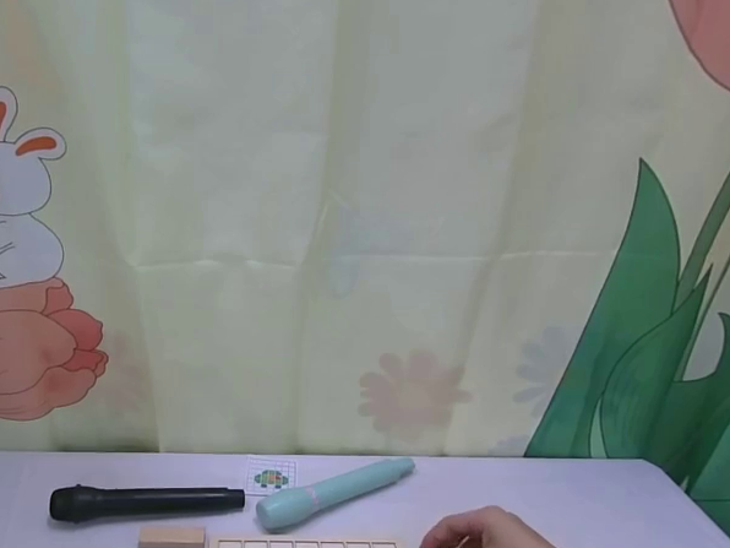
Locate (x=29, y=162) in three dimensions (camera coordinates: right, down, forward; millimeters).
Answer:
(-368, -141, 588)

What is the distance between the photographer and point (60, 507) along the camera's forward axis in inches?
23.33

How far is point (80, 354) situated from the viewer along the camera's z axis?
697mm

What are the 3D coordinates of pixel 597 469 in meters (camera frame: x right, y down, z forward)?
(0.305, 0.294, 0.835)

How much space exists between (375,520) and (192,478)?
0.773ft

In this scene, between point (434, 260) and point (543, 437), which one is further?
point (543, 437)

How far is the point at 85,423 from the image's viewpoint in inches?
29.09

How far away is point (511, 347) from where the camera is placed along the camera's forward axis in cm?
80.2

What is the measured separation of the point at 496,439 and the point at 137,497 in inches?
19.95

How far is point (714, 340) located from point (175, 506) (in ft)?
2.503

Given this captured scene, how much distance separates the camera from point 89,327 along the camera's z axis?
686 millimetres

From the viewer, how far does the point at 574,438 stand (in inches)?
33.81

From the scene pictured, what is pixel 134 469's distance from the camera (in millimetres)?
701

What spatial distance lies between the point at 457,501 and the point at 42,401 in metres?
0.572

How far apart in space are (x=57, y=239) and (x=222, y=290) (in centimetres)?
21.1

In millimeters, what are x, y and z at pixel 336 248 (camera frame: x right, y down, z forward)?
(-36, -34, 694)

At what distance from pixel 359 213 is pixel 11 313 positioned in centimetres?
44.8

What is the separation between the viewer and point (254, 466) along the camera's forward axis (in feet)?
2.473

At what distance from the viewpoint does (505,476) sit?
2.610 feet
